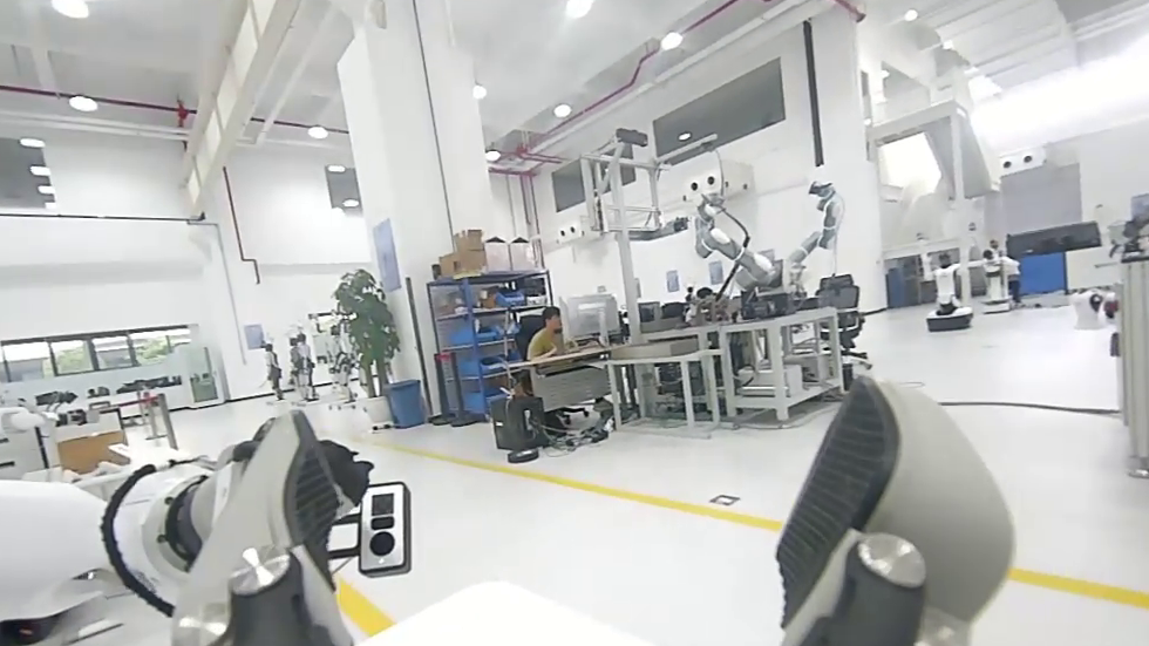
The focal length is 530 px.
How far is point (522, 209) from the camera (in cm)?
736.4
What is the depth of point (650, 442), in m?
3.887
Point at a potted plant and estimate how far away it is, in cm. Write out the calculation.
Position in the image: (365, 314)
Edges: (350, 273), (388, 380)
Size in the image = sqrt((388 - 350)**2 + (380 - 273)**2) = 114 px
Physical size ~ 120.4 cm
Distance = focal length * physical size / size in the image = 530 * 120.4 / 114 = 559.8 cm
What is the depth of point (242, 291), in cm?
676.8
